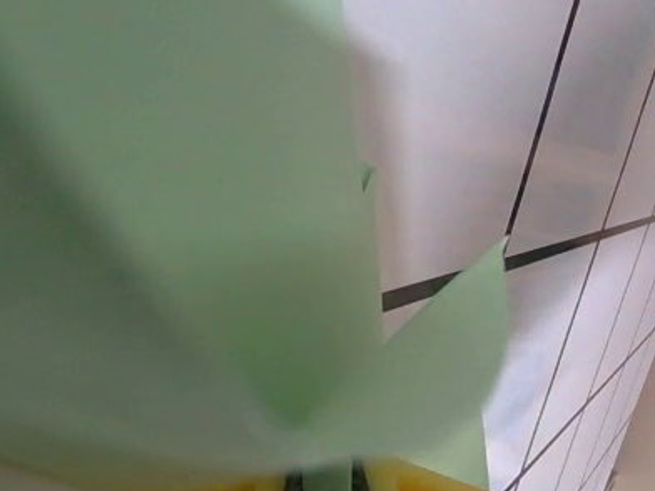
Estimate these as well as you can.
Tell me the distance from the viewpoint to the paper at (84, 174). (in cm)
5.8 cm
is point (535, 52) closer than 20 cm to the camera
Yes
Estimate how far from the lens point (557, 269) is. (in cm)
20.2 cm
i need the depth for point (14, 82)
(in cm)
5.0 cm
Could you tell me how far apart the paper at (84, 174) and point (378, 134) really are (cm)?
4.7 cm
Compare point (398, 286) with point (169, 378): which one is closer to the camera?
Point (169, 378)
